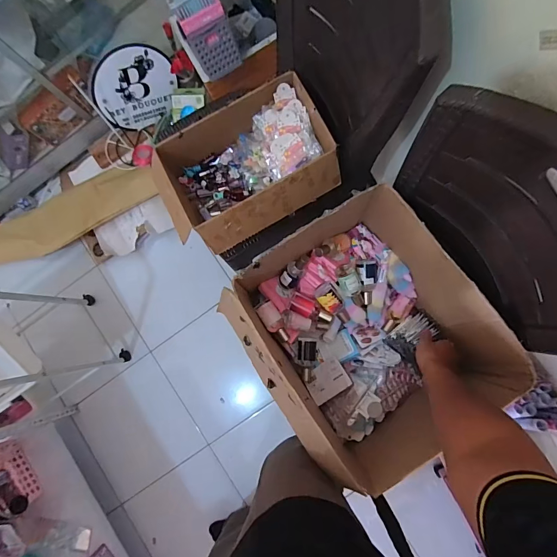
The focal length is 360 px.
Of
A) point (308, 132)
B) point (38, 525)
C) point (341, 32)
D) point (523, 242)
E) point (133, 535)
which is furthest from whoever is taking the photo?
point (133, 535)

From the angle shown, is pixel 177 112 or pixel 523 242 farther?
pixel 177 112

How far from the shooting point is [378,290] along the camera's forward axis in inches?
29.63

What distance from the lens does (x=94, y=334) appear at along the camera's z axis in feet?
4.410

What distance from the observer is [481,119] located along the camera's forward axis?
0.447 meters

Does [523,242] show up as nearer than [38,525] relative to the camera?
Yes

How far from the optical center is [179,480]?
51.16 inches

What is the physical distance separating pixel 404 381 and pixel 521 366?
248 mm

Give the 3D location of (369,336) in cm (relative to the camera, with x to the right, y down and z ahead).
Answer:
(20.0, 12.9, 78.4)

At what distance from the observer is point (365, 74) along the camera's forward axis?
62.2 centimetres

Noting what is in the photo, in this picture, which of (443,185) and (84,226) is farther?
(84,226)

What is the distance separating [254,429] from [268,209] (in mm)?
1517

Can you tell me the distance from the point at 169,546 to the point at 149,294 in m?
0.903

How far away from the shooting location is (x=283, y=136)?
776 mm

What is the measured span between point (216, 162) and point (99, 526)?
1231mm

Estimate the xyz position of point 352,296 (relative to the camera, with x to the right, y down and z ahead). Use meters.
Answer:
(0.154, 0.038, 0.742)

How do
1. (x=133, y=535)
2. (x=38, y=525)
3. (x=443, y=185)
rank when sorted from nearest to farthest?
(x=443, y=185), (x=38, y=525), (x=133, y=535)

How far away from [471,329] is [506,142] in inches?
13.19

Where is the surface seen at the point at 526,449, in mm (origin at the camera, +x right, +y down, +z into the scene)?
(251, 173, 357)

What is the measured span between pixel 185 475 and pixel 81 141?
4.295ft

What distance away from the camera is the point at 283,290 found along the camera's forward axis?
0.764 m

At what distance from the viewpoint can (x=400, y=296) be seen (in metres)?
0.772

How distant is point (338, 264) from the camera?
0.768 metres
